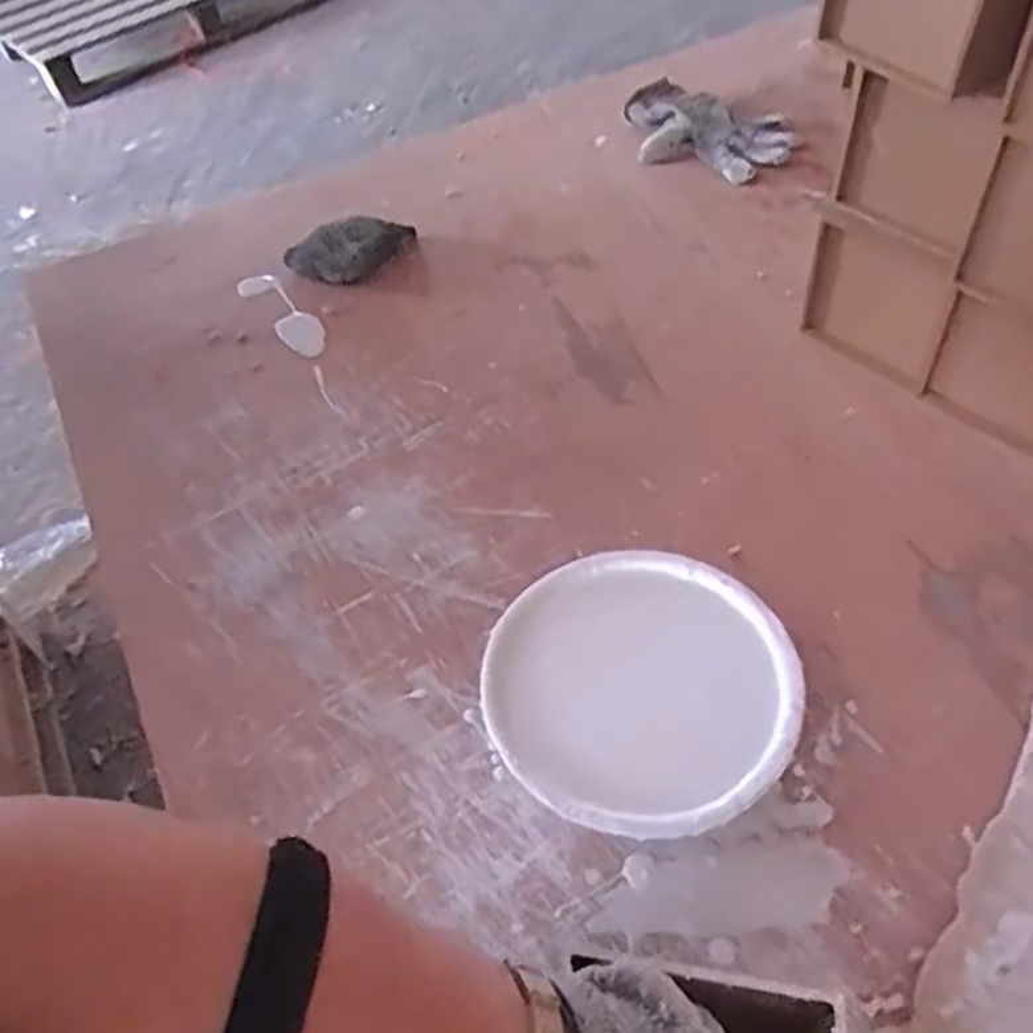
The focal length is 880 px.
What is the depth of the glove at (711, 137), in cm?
91.5
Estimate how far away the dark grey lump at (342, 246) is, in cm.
83.5
